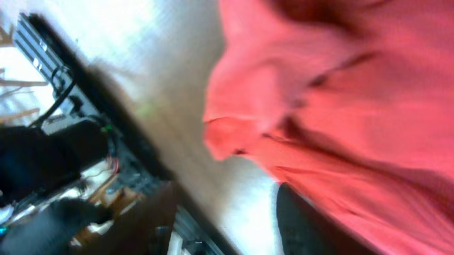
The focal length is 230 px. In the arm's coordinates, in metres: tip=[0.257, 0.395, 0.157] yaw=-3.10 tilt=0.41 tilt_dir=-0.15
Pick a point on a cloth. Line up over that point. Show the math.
Cloth: at (330, 94)
Going straight down, the gripper lands at: (283, 117)
Offset right in the picture: about 0.037 m
Offset up in the picture: about 0.022 m
Picture right, in the arm's axes = (cos(yaw), sin(yaw)) = (cos(-3.10), sin(-3.10)) = (-0.999, -0.042)
Picture up, in the arm's axes = (-sin(yaw), cos(yaw)) = (0.042, -0.999)
Move = offset right * picture right + offset up * picture up = 0.037 * (-0.999, -0.042) + 0.022 * (0.042, -0.999) = (-0.036, -0.024) m
Target = tip + move = (0.257, 0.395) + (-0.036, -0.024) = (0.221, 0.371) m
Distance to move = sqrt((-0.036)^2 + (-0.024)^2) = 0.043 m
Lined up before the move (within 0.02 m)? 0.043 >= 0.02, so no
